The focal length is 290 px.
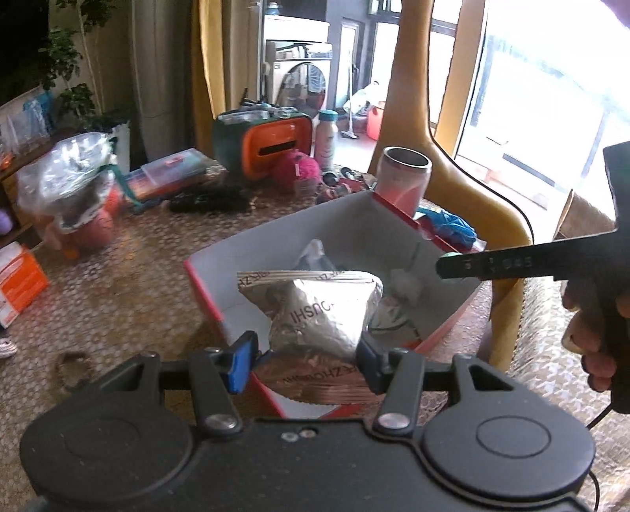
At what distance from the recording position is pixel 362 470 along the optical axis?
46mm

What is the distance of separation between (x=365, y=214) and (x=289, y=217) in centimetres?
13.3

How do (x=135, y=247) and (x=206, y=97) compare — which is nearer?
(x=135, y=247)

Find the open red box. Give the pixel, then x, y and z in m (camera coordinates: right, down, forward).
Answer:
[205,292], at (-0.094, 0.021, 0.257)

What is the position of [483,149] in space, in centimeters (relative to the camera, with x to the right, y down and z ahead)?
(140.0, -95.4, 190.1)

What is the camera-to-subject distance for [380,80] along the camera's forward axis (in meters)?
2.359

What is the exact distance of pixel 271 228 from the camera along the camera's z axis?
0.338 metres

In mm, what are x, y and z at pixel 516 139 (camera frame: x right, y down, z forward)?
(1739, -1087, 1824)

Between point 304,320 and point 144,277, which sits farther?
point 144,277

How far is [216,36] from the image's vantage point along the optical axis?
1.084 meters

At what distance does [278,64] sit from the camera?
1450mm

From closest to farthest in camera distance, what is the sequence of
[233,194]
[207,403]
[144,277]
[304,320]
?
[207,403] → [304,320] → [144,277] → [233,194]

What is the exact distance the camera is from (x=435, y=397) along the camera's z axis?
0.299 meters

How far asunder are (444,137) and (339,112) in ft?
5.477

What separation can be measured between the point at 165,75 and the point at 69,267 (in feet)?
4.399

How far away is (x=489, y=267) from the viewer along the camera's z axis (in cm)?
16.4

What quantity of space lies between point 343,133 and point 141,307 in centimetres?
239.3

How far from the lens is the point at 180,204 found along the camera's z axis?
0.520 m
